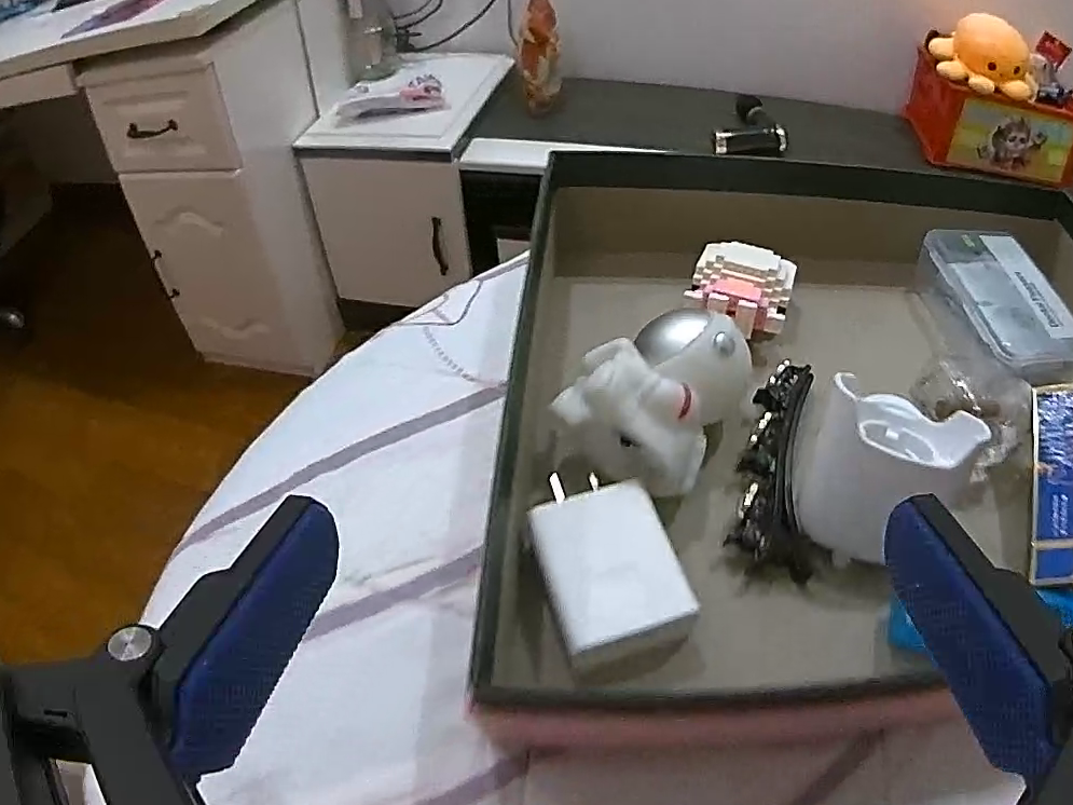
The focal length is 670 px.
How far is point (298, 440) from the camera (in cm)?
23.9
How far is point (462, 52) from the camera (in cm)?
125.3
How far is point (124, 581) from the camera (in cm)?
83.0
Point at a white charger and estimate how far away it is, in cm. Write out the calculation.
Pixel: (606, 555)
Endpoints: (544, 583), (670, 542)
Span in the image = sqrt((670 - 544)^2 + (583 - 542)^2) = 133 px
Actual span: about 3.8 cm
Depth = focal length * actual span / span in the image = 670 * 3.8 / 133 = 19.1 cm
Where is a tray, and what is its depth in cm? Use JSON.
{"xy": [780, 657], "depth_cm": 17.9}
